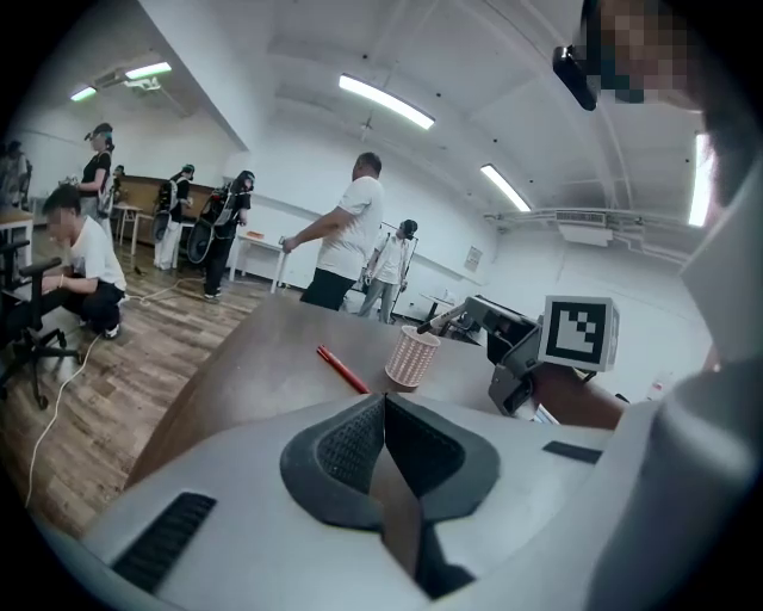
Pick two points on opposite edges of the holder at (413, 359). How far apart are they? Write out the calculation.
Physical size ≈ 7.1 cm
Edge pixels: (395, 348), (428, 365)
Size in pixels = √((428 − 395)² + (365 − 348)²) = 37 px
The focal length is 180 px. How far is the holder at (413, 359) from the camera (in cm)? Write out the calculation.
Distance = focal length × physical size / size in pixels = 180 × 7.1 / 37 = 34.5 cm
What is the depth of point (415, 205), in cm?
329.5
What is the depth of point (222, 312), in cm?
155.0
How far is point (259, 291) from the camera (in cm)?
245.4
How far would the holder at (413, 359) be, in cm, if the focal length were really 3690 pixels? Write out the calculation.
Distance = focal length × physical size / size in pixels = 3690 × 7.1 / 37 = 708.1 cm
